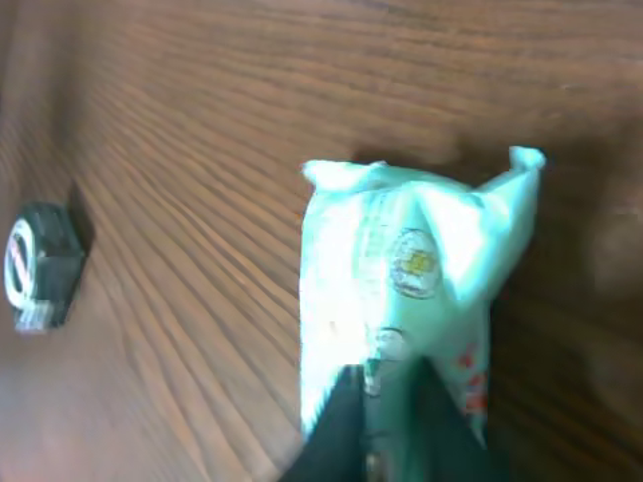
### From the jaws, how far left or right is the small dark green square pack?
203 mm left.

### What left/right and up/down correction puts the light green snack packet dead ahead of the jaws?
6 mm right / 29 mm up.

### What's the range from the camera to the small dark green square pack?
258 mm.

